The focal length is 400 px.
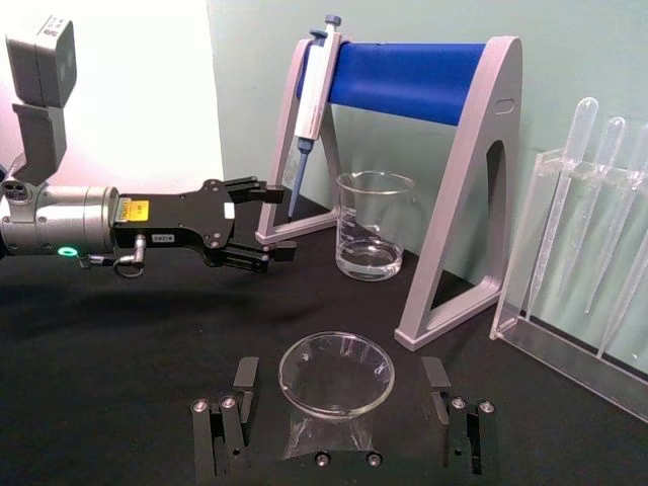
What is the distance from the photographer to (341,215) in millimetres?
479

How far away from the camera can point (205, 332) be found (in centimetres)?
39.6

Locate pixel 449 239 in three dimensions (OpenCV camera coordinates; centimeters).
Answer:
(11.2, -0.3, 35.0)

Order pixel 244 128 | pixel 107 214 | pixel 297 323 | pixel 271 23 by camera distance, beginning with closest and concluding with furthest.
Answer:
pixel 107 214, pixel 297 323, pixel 271 23, pixel 244 128

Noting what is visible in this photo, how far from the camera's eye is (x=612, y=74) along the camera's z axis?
330 millimetres

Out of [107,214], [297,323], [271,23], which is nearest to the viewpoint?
[107,214]

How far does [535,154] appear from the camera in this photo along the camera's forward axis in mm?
399

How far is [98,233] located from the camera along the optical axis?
12.23 inches

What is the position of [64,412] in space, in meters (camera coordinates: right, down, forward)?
(-0.199, 0.132, 0.306)

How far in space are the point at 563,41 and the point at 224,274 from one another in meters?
0.43

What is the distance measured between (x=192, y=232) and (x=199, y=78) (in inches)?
30.72

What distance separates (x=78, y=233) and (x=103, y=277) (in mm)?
202

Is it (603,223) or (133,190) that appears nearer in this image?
(603,223)

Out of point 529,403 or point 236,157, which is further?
point 236,157

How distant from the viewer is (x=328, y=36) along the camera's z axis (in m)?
0.44

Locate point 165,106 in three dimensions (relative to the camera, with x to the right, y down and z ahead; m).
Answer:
(-0.377, -0.330, 0.959)

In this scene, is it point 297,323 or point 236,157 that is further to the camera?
point 236,157

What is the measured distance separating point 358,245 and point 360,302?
7.0 cm

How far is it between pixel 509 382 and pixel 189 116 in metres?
0.93

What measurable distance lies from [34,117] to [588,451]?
0.44 metres

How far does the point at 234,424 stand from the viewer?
5.12 inches

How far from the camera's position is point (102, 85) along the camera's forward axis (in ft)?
2.86

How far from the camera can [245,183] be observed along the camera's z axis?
1.278 ft
